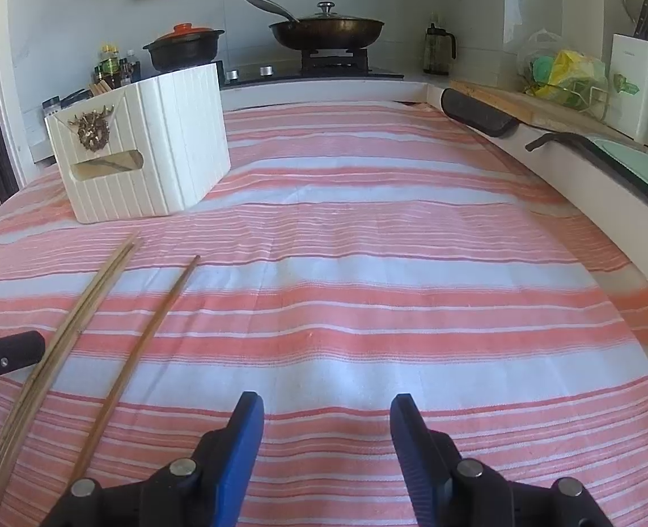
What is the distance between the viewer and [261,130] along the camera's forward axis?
0.515 m

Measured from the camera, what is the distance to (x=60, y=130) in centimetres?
24.2

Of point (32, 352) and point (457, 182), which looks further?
point (457, 182)

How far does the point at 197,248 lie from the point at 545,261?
9.81 inches

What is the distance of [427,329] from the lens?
0.545 feet

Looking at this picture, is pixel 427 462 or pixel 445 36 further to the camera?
pixel 445 36

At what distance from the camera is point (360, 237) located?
0.776ft

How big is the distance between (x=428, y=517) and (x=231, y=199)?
28.8 cm

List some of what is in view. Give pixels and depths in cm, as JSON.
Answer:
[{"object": "pot", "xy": [184, 49], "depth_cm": 80.5}, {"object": "pan", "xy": [326, 32], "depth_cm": 76.3}]

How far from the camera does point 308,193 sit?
0.983 ft

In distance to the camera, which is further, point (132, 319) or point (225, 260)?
point (225, 260)

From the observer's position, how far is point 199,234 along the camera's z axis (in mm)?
256

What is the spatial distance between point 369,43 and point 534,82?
1.533ft

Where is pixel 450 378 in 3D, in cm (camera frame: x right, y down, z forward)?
(5.7, 5.0, 14.2)

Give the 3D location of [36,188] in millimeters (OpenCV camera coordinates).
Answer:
(-519, -158, 462)

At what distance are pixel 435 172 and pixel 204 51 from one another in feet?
2.878

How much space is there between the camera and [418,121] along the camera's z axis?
55.6 cm

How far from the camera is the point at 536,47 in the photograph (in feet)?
2.021
